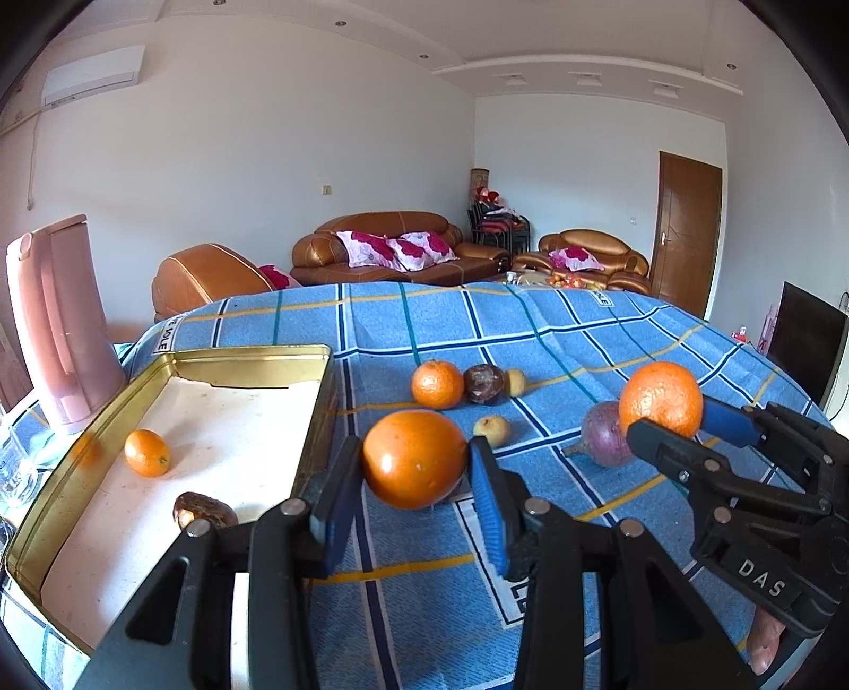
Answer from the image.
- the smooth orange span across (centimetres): 3.6
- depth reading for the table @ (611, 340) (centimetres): 38.2
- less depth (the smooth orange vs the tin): smooth orange
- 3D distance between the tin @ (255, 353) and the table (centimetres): 42.9
